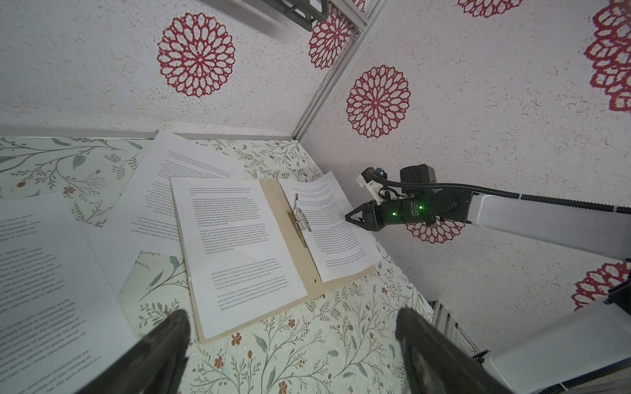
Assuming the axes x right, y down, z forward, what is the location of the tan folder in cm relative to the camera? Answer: (4.1, 18.8, 47.5)
